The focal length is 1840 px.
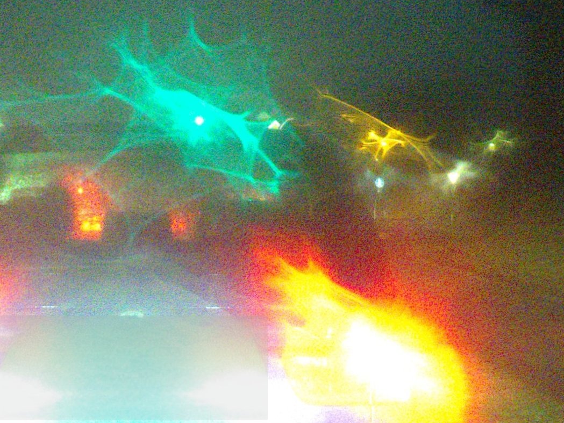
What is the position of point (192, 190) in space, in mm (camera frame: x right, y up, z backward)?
(-261, 62, -5362)

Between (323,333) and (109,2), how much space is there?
1.13m

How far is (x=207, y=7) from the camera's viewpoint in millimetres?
5226

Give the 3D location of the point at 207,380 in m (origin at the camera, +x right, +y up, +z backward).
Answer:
(-0.21, -0.48, -5.26)

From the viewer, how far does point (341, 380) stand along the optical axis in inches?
212

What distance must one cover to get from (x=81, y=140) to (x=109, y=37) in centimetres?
33

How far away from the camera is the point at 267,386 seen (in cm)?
528

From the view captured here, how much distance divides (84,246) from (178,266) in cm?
28

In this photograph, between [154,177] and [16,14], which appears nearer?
[16,14]

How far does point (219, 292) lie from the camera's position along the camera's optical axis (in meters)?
5.33

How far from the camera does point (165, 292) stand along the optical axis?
5.30 m

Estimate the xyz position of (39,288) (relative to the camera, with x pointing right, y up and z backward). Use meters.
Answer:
(-0.70, -0.22, -5.27)

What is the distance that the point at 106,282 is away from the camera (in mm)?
5268

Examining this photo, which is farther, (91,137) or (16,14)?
(91,137)

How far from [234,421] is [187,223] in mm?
585

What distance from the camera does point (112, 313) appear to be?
208 inches

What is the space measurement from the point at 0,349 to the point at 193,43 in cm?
104

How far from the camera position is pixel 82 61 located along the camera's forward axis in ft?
17.6

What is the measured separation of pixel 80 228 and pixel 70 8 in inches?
24.9

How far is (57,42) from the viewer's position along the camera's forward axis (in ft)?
17.1
